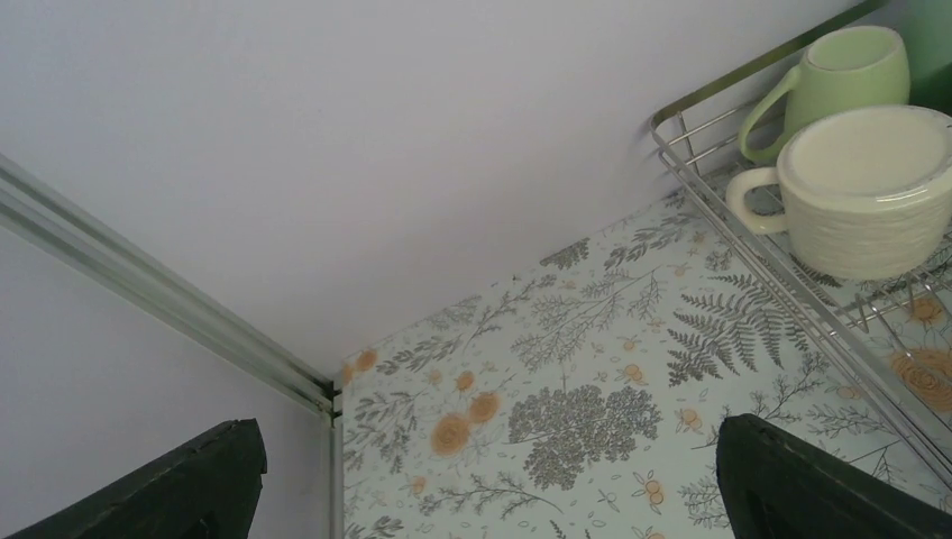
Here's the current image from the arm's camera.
(1) which side of the image does the pale green mug need to move toward to line up with the gripper?
A: right
B: left
Solution: B: left
(2) Select right or left: which side of the cup is the gripper on in the image?
A: left
B: right
Solution: A: left
(3) Based on this camera view, which vertical direction (up or down) moves the gripper toward the pale green mug?
A: down
B: up
Solution: B: up
(4) With a forward move of 76 centimeters, do the fingertips end up short of where they'd be level with the pale green mug?
A: No
B: Yes
Solution: A: No
(5) Relative to where the cup is in the frame, is the pale green mug up or down?
A: down
B: up
Solution: B: up
(6) If the gripper were moved 10 centimeters forward, would its fingertips stop short of the cup?
A: No
B: Yes
Solution: B: Yes
